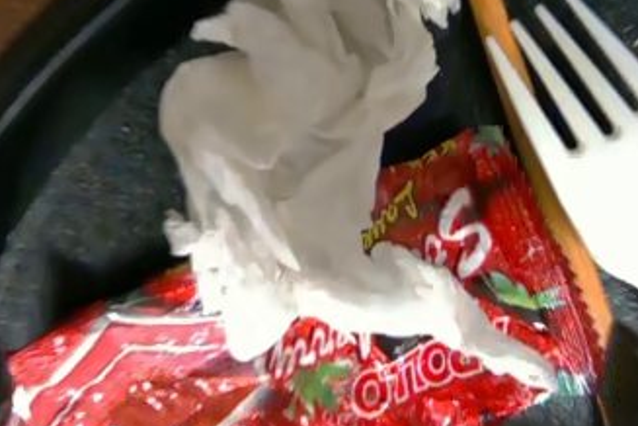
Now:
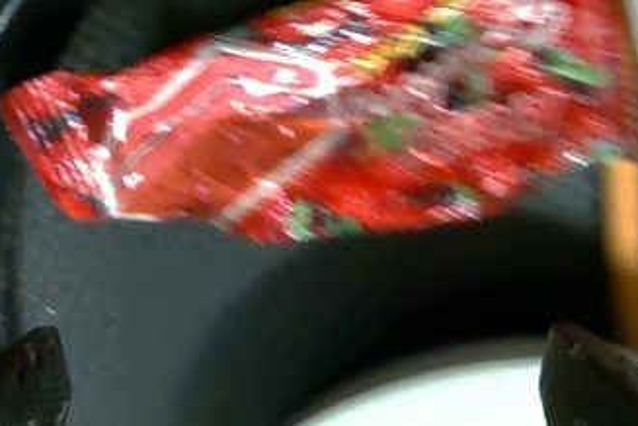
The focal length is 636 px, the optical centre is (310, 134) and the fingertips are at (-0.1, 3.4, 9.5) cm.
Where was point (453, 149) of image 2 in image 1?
[392, 396]
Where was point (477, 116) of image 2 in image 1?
[412, 354]
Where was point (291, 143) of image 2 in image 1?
[214, 403]
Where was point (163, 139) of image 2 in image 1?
[74, 408]
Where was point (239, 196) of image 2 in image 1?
out of view
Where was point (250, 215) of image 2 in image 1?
out of view
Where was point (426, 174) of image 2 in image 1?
out of view
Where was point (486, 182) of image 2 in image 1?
out of view
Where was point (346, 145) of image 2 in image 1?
[273, 403]
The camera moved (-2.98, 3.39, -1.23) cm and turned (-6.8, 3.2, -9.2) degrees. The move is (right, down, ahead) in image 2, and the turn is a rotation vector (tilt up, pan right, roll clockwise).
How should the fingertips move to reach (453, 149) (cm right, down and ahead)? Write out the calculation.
In image 1: (392, 396)
Lens distortion: small
Corrected for the turn = (392, 396) rotated by (6.8, -3.2, 9.2) degrees = (319, 317)
Disparity in y = 317 - 149 = 168 px
Pixels from centre = 317 - 134 = 183 px
Depth = (focal length · move down - pixels from centre · move ahead) / disparity = (636 · 3.39 - 183 · (-1.23)) / 168 = (2156.04 - (-225.09)) / 168 = 2381.13 / 168 = 14.2 cm
Right of the camera = (x - centre x) · depth / focal length = (453 - 310) · 14.2 / 636 = 3.2 cm
Down from the camera = (y - centre y) · depth / focal length = (149 - 134) · 14.2 / 636 = 0.3 cm
From the fingertips = (right, down, depth) - fingertips = (3.2, 0.3, 14.2) - (-0.1, 3.4, 9.5) = (3.3, -3.1, 4.7) cm
Between the fingers? no
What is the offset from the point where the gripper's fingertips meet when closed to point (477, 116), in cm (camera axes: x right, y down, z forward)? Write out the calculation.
In image 1: (412, 354)
Lens distortion: small
Corrected for the turn = (412, 354) rotated by (6.8, -3.2, 9.2) degrees = (344, 282)
Disparity in y = 282 - 116 = 166 px
Pixels from centre = 282 - 134 = 148 px
Depth = (focal length · move down - pixels from centre · move ahead) / disparity = (636 · 3.39 - 148 · (-1.23)) / 166 = (2156.04 - (-182.04)) / 166 = 2338.08 / 166 = 14.1 cm
Right of the camera = (x - centre x) · depth / focal length = (477 - 310) · 14.1 / 636 = 3.7 cm
Down from the camera = (y - centre y) · depth / focal length = (116 - 134) · 14.1 / 636 = -0.4 cm
From the fingertips = (right, down, depth) - fingertips = (3.7, -0.4, 14.1) - (-0.1, 3.4, 9.5) = (3.8, -3.8, 4.6) cm
Between the fingers? no
